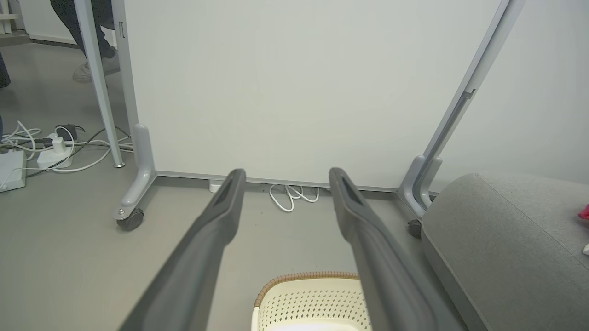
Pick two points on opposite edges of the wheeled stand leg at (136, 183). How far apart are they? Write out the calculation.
Actual size ≈ 27.7 cm
Edge pixels: (126, 229), (148, 136)
Size in pixels = √((148 − 126)² + (229 − 136)²) = 96 px
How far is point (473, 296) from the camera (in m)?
0.479
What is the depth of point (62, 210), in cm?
63.2
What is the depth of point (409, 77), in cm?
67.1
